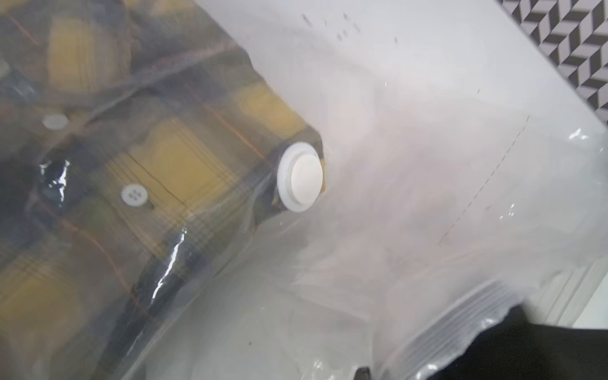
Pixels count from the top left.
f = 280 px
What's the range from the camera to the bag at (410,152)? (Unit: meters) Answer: Roughly 0.312 metres
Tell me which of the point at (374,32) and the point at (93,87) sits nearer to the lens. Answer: The point at (93,87)
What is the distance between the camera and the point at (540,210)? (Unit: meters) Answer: Roughly 0.311 metres
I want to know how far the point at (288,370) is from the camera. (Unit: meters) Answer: Roughly 0.228 metres
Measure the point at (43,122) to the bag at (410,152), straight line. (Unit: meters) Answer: Roughly 0.293 metres
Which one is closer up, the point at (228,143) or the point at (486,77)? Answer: The point at (228,143)
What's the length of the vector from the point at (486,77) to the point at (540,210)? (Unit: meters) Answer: Roughly 0.188 metres
